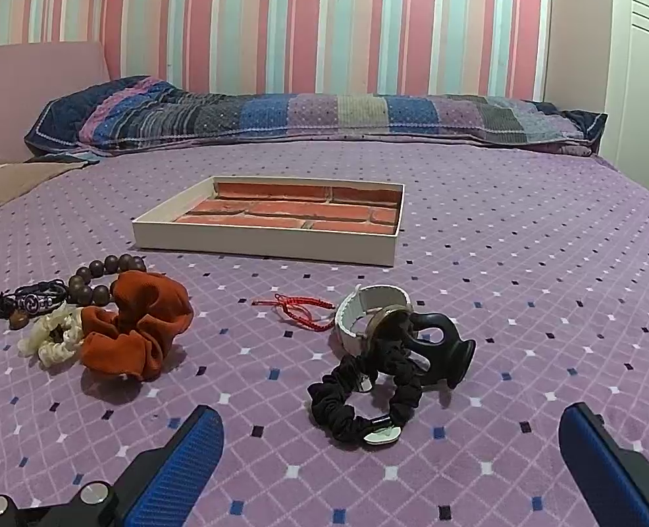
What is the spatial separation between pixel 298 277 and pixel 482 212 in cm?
34.6

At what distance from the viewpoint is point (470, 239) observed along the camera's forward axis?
50.2cm

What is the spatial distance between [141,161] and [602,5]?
1.71 m

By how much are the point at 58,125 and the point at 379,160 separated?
1316 mm

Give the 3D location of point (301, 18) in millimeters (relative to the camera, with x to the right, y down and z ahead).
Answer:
(-151, -1158, 1680)

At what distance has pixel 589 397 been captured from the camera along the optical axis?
0.712 ft

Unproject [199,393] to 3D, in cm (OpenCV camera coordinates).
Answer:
(-8.4, 8.2, 24.7)

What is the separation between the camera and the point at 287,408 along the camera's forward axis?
9.43 inches

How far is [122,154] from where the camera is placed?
4.276 ft

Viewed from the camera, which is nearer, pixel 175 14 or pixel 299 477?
pixel 299 477

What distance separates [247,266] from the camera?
0.43 meters

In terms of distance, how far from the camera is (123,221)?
606mm

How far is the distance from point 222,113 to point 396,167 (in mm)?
741

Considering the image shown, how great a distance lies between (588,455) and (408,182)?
0.72 metres

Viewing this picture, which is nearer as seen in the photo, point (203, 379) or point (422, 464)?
point (422, 464)

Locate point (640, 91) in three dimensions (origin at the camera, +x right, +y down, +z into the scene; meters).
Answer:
(1.151, -0.693, 1.094)

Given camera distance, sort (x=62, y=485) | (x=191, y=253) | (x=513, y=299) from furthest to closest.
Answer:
(x=191, y=253) > (x=513, y=299) > (x=62, y=485)

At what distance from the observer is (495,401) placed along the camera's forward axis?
231 millimetres

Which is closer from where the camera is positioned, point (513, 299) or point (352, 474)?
point (352, 474)

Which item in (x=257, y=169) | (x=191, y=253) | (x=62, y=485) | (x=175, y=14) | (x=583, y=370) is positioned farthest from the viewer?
(x=175, y=14)

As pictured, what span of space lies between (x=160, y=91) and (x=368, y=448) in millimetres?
1902

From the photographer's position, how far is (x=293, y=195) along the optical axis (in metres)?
0.67

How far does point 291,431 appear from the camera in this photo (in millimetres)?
221
